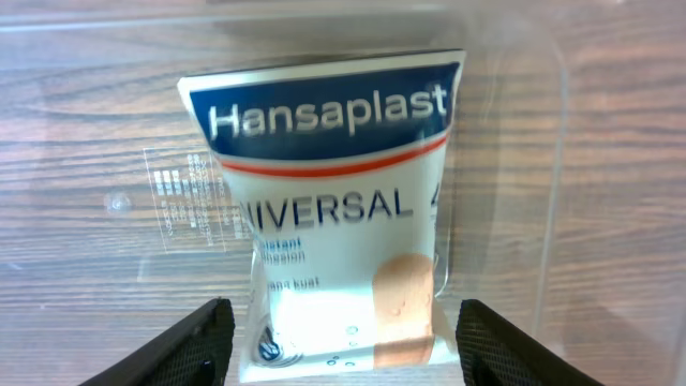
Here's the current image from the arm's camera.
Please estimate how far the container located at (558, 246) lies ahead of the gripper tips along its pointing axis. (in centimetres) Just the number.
5.7
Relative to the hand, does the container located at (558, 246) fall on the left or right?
right
